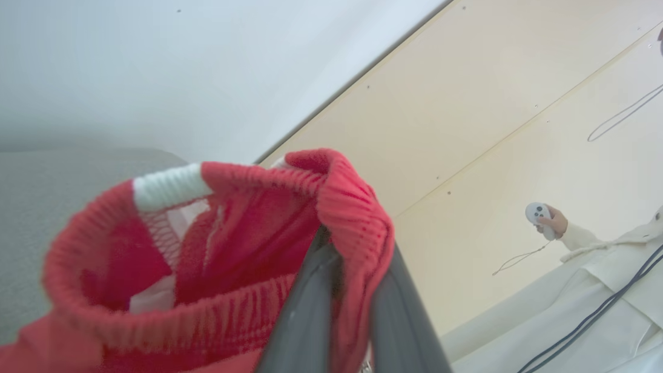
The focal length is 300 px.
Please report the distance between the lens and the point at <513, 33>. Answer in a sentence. Along the camera's viewing axis, the point at <513, 33> is 84.1 cm out.
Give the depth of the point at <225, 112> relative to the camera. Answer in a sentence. From the lens, the point at <225, 112> is about 80.1 cm away.
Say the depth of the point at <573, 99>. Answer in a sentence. The camera is separated from the point at <573, 99> by 86.5 cm.
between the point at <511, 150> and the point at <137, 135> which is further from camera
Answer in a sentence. Looking at the point at <511, 150> and the point at <137, 135>, the one further back is the point at <511, 150>.
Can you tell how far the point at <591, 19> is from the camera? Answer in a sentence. The estimated depth of the point at <591, 19> from the camera is 80.1 cm.
